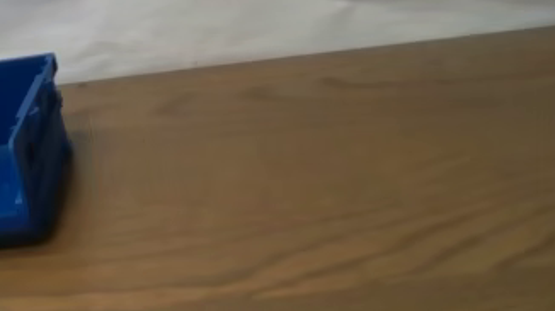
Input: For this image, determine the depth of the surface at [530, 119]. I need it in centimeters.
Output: That's 48.8 centimeters.
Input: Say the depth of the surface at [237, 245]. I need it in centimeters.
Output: Close to 36.2 centimeters.
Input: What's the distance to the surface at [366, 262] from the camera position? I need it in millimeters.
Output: About 348 millimeters.
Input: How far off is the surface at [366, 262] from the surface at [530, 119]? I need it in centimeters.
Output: About 22.5 centimeters.
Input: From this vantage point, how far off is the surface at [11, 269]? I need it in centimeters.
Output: It's about 34.3 centimeters away.
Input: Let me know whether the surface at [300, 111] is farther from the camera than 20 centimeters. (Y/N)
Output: Y
